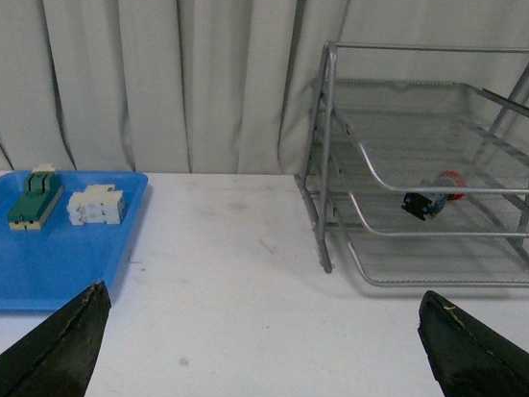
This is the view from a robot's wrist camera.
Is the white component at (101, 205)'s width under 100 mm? yes
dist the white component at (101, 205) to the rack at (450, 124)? It's about 601 mm.
